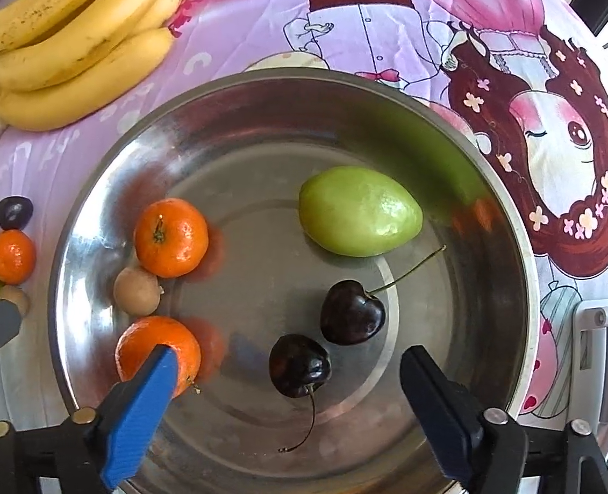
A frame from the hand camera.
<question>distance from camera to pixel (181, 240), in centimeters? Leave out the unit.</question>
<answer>14.1</answer>
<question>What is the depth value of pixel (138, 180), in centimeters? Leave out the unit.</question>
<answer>15.9</answer>
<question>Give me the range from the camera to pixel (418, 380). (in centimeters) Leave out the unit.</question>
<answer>9.0</answer>
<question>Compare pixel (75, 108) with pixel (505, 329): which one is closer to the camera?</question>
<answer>pixel (505, 329)</answer>
